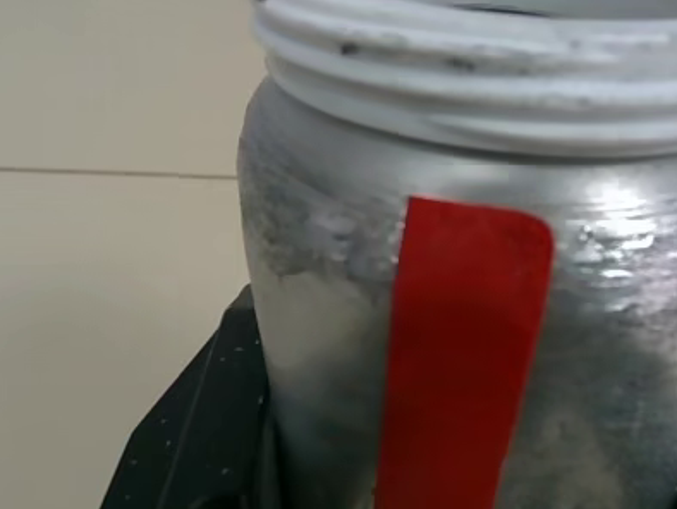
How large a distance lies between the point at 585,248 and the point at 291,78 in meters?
0.027

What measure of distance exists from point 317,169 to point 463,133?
0.041 ft

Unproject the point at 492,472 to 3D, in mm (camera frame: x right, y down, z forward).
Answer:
(13, 18, 54)

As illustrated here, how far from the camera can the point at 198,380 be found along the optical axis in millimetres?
70

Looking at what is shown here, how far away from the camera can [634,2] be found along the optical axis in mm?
68

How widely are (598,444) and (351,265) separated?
25 mm

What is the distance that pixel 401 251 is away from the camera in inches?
2.09

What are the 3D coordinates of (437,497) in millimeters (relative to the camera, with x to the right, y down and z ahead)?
(8, 20, 56)

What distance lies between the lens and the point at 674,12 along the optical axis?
6.5cm

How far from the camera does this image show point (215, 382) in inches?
2.71

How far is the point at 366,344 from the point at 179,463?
0.021 meters

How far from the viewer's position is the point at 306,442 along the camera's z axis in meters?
0.062

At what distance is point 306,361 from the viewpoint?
58mm

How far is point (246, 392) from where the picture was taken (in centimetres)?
6.7

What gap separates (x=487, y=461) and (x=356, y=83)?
32mm

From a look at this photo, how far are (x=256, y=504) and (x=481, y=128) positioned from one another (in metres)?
0.038

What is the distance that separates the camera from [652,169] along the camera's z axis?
2.01 inches

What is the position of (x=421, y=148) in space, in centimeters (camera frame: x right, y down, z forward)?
(0.7, -0.8, 5.3)
